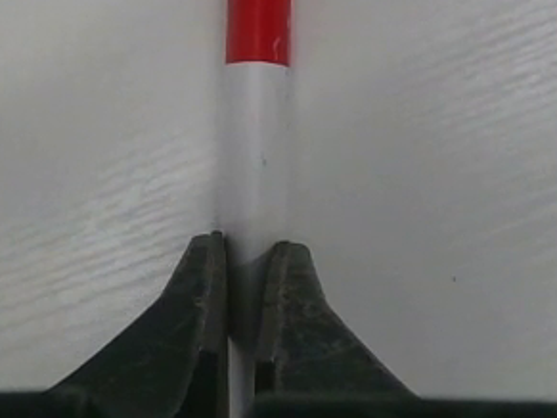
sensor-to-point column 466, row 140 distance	5.7 in
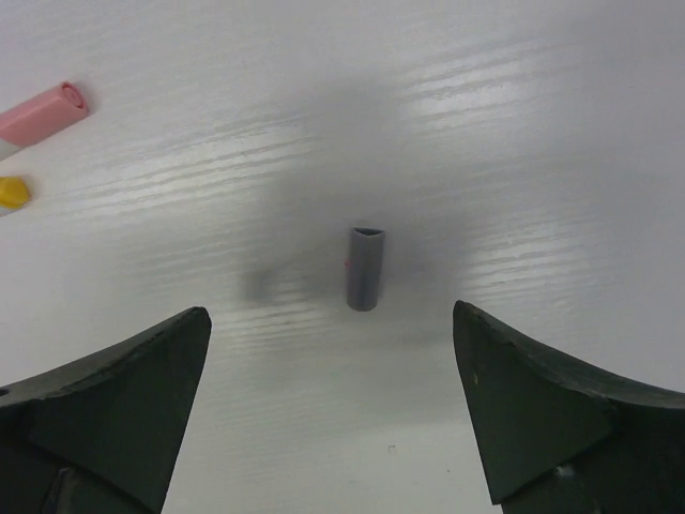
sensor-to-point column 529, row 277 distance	6.4 in
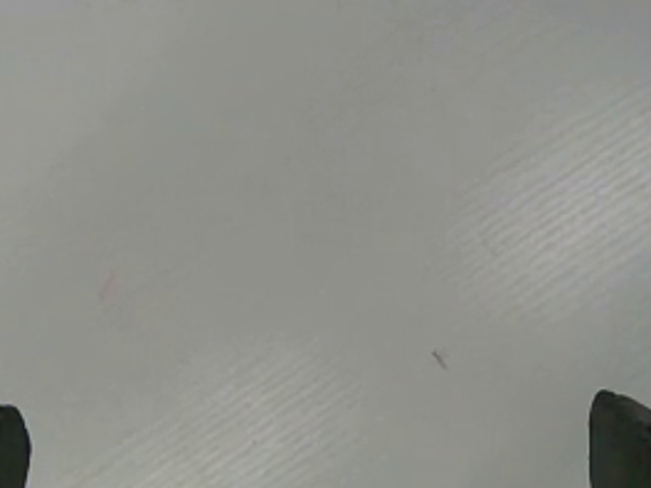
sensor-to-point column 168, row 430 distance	13.6 in
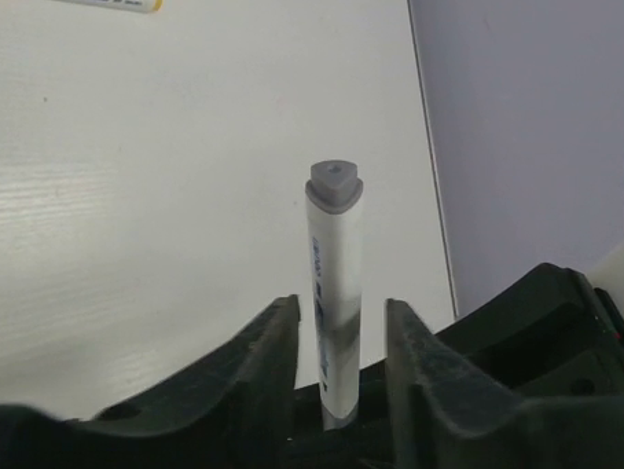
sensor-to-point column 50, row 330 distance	11.9 in
